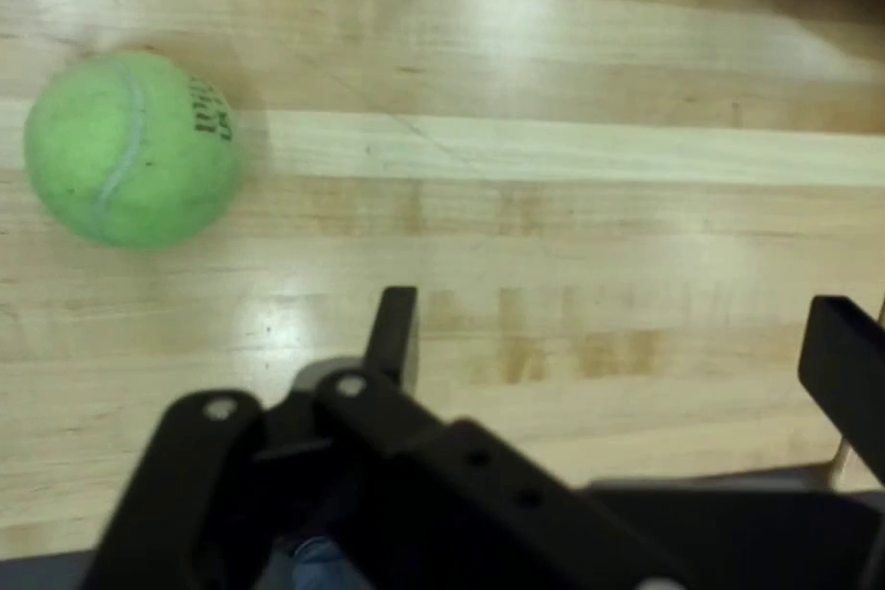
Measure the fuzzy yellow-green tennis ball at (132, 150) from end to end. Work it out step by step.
Actual size ~ 6.0 cm
Opposite edges: (118, 53), (146, 248)
Size in pixels = sqrt((146 - 118)**2 + (248 - 53)**2) = 197 px
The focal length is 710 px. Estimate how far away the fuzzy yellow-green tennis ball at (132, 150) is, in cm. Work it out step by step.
Distance from the camera = focal length * actual size / size in pixels = 710 * 6.0 / 197 = 21.6 cm
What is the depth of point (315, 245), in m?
0.296
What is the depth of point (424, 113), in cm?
28.8
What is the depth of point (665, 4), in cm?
29.9
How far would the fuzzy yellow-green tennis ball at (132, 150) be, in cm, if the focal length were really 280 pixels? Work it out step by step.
Distance from the camera = focal length * actual size / size in pixels = 280 * 6.0 / 197 = 8.5 cm
